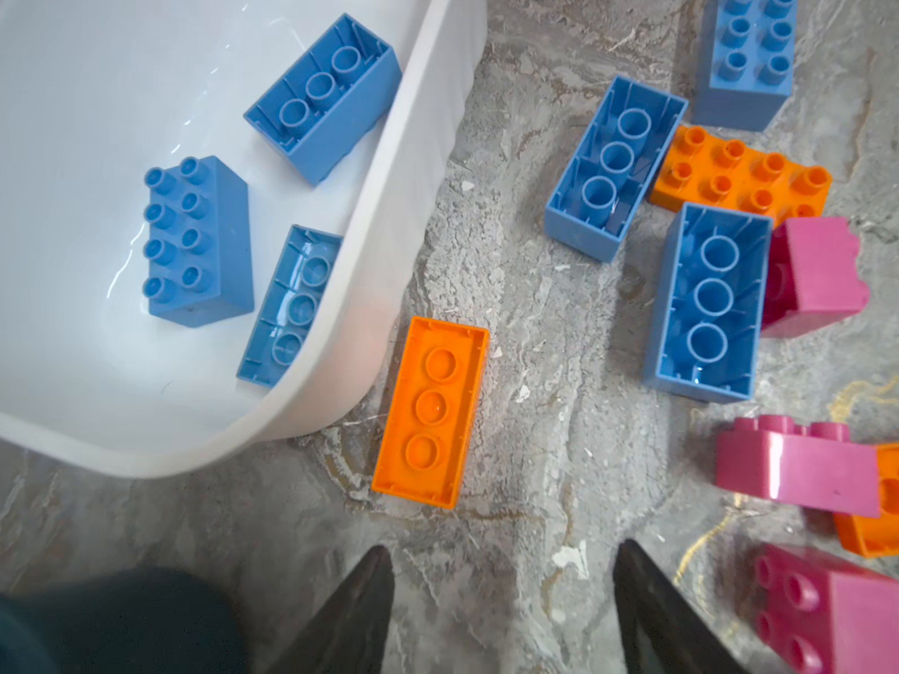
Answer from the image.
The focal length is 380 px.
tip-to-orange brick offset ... left: 1.0 inches; up: 0.1 inches; forward: 2.3 inches
